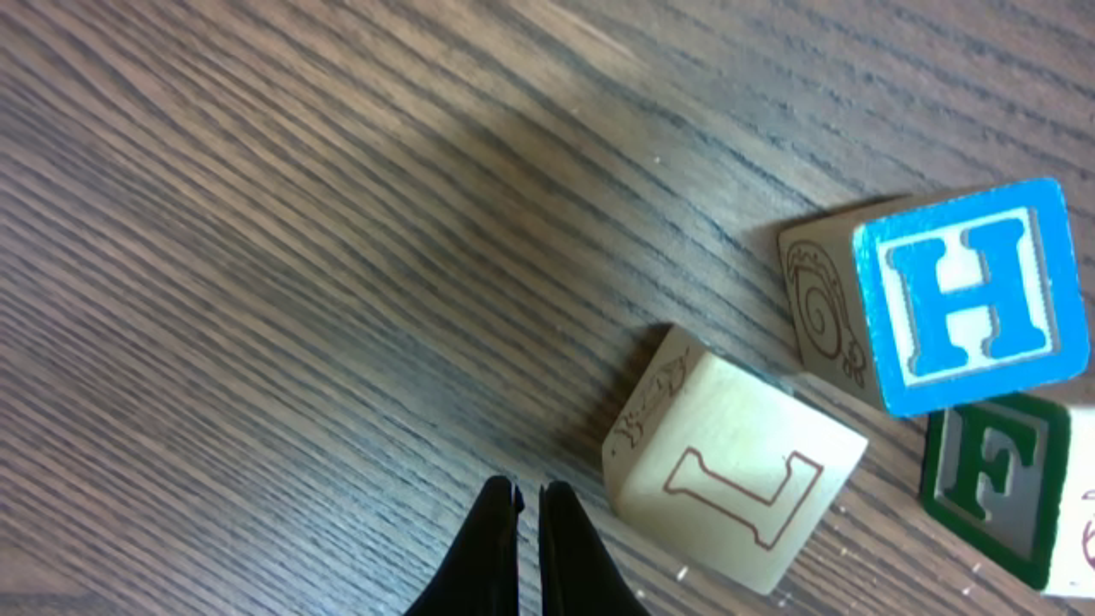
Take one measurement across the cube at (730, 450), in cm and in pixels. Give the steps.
Real size ≈ 3.0 cm
Edges: (672, 548), (770, 385)
Apparent size = √((770 - 672)² + (548 - 385)²) = 190 px
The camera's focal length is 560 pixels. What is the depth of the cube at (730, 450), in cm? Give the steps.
Depth = focal length × real size / apparent size = 560 × 3.0 / 190 = 8.8 cm
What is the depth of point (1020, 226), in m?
0.08
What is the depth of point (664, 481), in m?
0.09
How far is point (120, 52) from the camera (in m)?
0.11
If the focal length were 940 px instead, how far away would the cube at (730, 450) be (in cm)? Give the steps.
Depth = focal length × real size / apparent size = 940 × 3.0 / 190 = 14.8 cm
